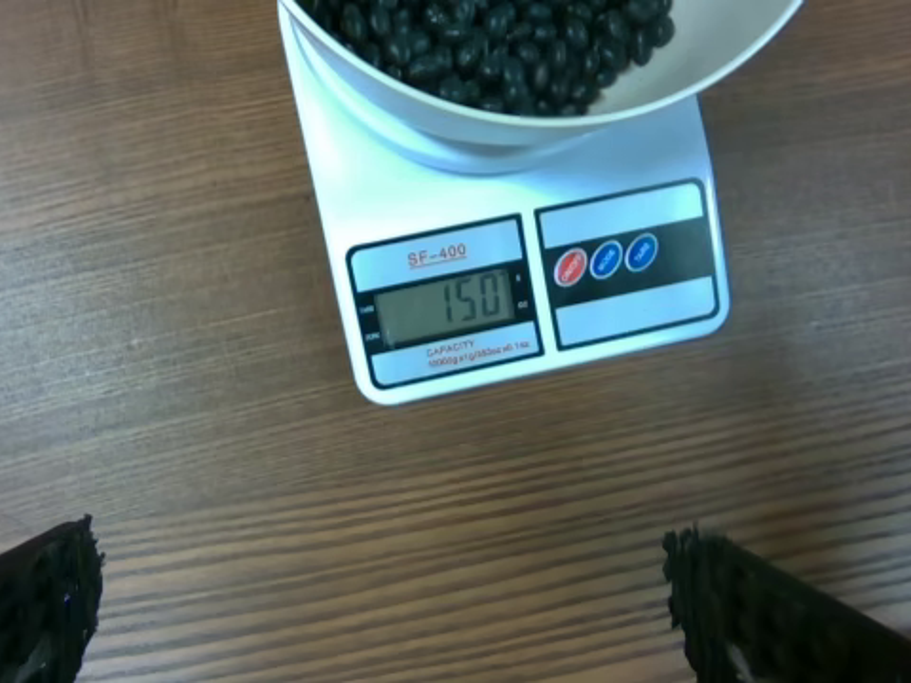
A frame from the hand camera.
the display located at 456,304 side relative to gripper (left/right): right
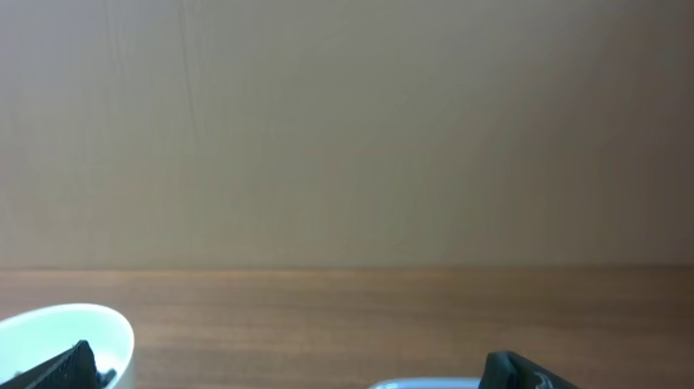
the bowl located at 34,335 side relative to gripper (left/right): left
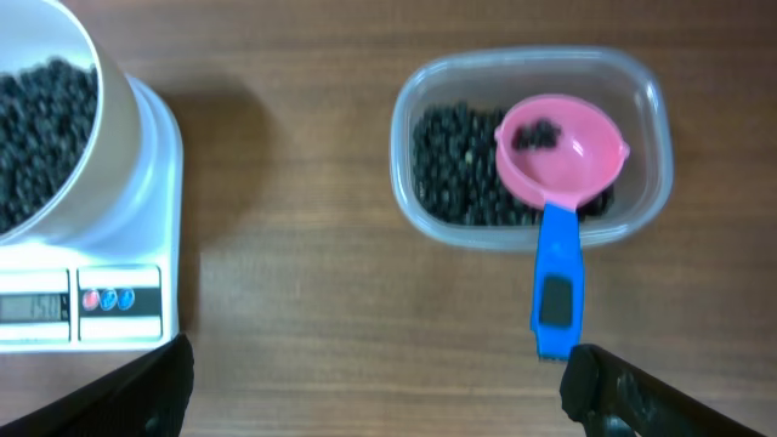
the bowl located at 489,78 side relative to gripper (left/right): right
